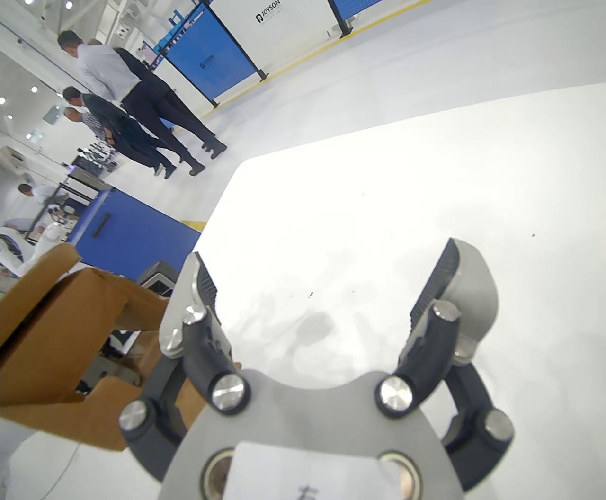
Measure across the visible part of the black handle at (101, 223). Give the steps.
Real size ≈ 14.9 cm
Opposite edges: (93, 238), (108, 213)
Size in pixels = √((108 − 93)² + (238 − 213)²) = 29 px
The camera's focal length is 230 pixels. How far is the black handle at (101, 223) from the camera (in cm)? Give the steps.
Depth = focal length × real size ÷ size in pixels = 230 × 14.9 ÷ 29 = 118.2 cm
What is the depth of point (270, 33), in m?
2.898
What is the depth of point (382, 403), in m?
0.053
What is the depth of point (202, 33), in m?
3.040
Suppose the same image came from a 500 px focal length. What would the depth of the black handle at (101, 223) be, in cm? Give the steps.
Depth = focal length × real size ÷ size in pixels = 500 × 14.9 ÷ 29 = 256.9 cm
